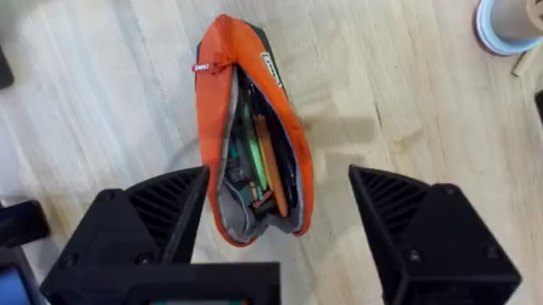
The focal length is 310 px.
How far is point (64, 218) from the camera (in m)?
0.36
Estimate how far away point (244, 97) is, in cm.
31.9
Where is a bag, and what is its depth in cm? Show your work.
Position in the image: (255, 152)
Endpoints: (233, 18), (267, 226)
Apparent size = √((267 − 233)² + (226 − 18)²) = 211 px
Real size ≈ 21.2 cm
Distance = focal length × real size / apparent size = 310 × 21.2 / 211 = 31.1 cm
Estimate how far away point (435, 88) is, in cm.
36.2
